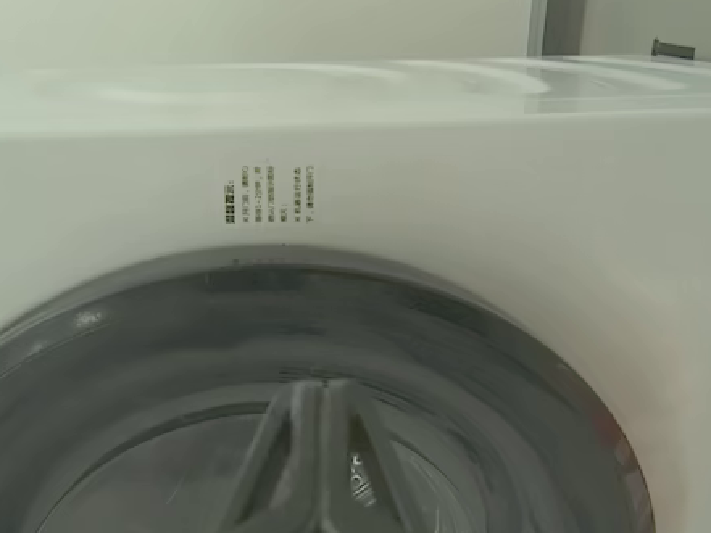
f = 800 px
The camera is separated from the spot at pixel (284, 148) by 419 mm.
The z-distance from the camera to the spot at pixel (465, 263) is 442 mm.
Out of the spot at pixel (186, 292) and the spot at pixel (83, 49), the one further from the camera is the spot at pixel (83, 49).
